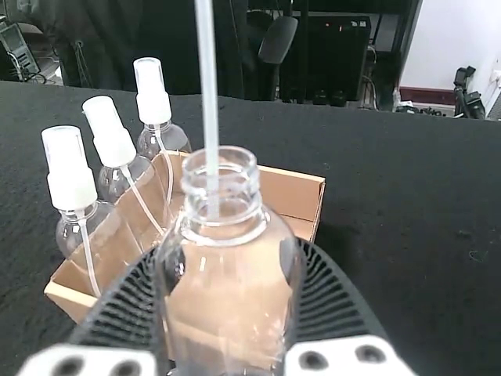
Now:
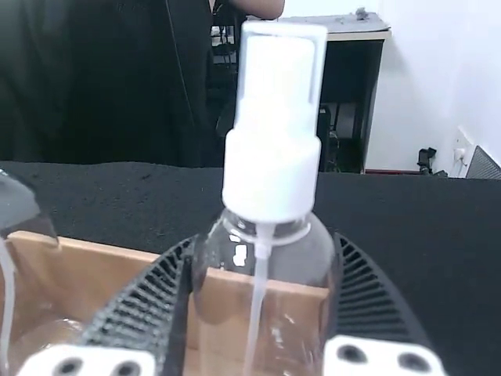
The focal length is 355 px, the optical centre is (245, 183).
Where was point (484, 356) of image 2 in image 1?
[422, 207]
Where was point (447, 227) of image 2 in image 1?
[424, 140]
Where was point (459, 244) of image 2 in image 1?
[429, 151]
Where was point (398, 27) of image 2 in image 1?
out of view
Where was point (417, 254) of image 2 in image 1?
[400, 156]
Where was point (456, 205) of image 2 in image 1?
[436, 127]
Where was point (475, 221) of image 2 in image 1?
[444, 137]
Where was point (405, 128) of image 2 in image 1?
[447, 45]
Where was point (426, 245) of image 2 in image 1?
[407, 151]
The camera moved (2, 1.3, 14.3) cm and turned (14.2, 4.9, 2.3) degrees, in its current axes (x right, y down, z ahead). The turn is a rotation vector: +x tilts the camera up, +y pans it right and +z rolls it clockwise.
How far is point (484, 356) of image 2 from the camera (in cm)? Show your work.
In image 1: (422, 207)
Lens distortion: small
Without the rotation = (422, 207) rotated by (-14.2, -4.9, -2.3) degrees = (395, 289)
Disparity in x = 395 - 484 = -89 px
Pixels from centre = 395 - 245 = 150 px
Depth = (focal length * move right - pixels from centre * move ahead) / disparity = (355 * 2 - 150 * 14.3) / (-89) = (710 - 2145) / (-89) = -1435 / (-89) = 16.1 cm
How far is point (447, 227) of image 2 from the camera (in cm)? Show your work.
In image 1: (424, 140)
Lens distortion: small
Without the rotation = (424, 140) rotated by (-14.2, -4.9, -2.3) degrees = (387, 222)
Disparity in x = 387 - 447 = -60 px
Pixels from centre = 387 - 245 = 142 px
Depth = (focal length * move right - pixels from centre * move ahead) / disparity = (355 * 2 - 142 * 14.3) / (-60) = (710 - 2030.6) / (-60) = -1320.6 / (-60) = 22.0 cm
